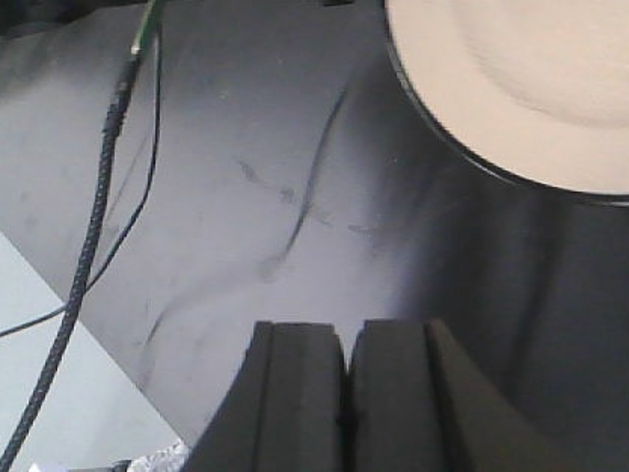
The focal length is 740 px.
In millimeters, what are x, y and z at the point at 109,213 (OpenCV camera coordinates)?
(-166, -19, 618)

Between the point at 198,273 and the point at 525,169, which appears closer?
the point at 525,169

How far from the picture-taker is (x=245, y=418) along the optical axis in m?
0.095

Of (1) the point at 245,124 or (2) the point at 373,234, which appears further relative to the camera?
(1) the point at 245,124

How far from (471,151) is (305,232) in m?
0.179

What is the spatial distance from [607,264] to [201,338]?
26.9 cm

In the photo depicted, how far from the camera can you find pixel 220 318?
1.594 feet

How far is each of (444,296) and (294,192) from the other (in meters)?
0.137

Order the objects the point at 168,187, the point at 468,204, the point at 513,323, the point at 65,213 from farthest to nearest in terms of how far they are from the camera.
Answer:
the point at 65,213 → the point at 168,187 → the point at 468,204 → the point at 513,323

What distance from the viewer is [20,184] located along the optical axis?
2.463ft

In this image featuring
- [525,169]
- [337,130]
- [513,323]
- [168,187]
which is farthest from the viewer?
[168,187]

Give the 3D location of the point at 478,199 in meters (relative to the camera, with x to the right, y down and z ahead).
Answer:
(0.083, -0.018, 0.376)

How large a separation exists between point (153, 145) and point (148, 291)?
124mm

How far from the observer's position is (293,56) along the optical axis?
511mm

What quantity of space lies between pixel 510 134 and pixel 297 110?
8.93 inches

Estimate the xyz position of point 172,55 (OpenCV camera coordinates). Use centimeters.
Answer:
(-11.8, -15.1, 62.2)

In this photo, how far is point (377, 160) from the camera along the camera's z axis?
432 mm

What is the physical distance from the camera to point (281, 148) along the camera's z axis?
0.492m

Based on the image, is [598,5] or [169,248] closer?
[598,5]

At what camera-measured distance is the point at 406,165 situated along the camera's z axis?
0.415 m

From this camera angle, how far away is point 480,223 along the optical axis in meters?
0.371

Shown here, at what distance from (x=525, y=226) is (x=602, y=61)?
0.095 metres

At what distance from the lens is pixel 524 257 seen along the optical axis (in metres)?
0.349
